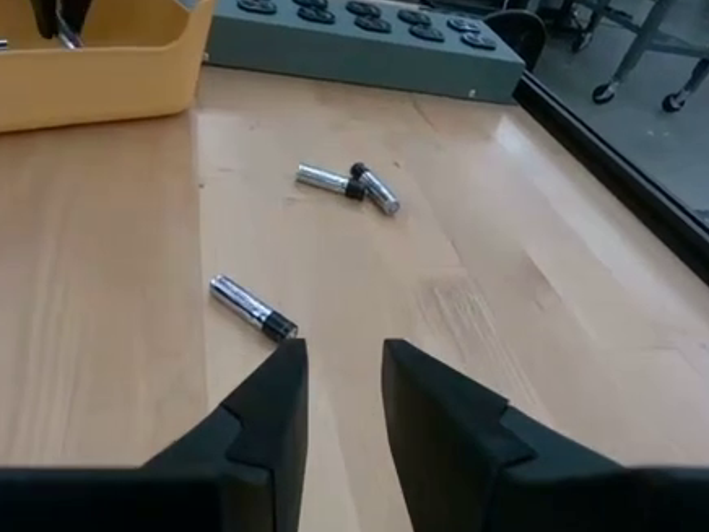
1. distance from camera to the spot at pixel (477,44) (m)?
0.481
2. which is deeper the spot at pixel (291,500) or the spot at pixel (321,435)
spot at pixel (321,435)
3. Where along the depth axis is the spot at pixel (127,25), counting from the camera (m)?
0.375
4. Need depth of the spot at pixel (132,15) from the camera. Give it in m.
0.371
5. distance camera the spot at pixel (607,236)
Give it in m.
0.360
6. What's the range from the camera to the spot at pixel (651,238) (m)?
0.372
